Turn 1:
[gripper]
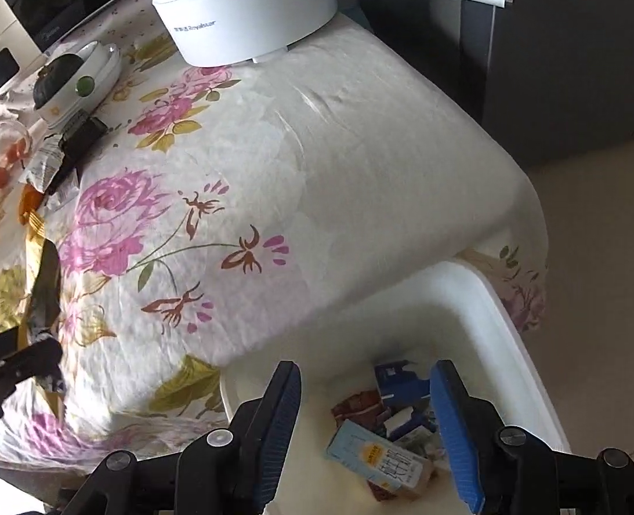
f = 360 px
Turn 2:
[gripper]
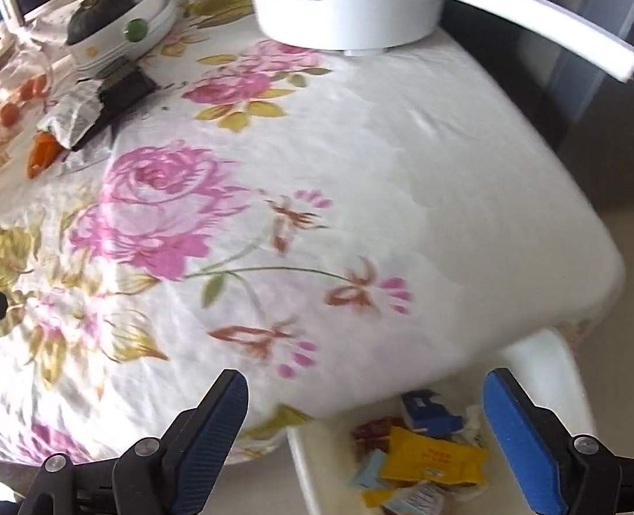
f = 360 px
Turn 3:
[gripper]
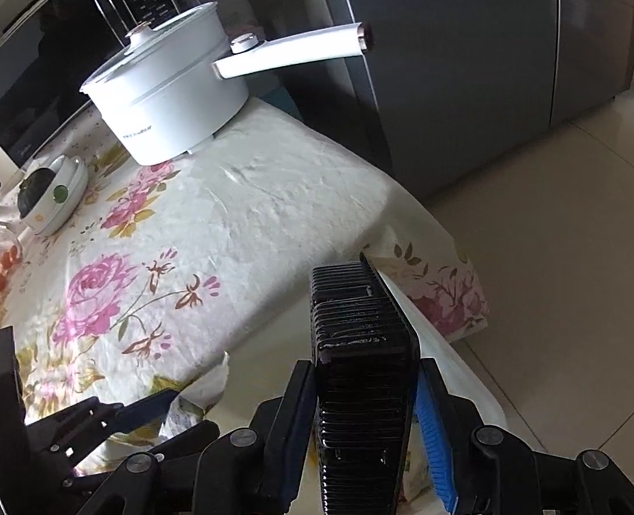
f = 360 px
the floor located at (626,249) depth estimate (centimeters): 46.8
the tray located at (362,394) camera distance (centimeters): 11.2
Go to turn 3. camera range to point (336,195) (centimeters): 32.2
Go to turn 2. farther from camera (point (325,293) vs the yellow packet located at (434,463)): yellow packet located at (434,463)
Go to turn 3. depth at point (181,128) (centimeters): 44.3
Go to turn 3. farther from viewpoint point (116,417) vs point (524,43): point (524,43)
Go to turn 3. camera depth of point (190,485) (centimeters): 6.5
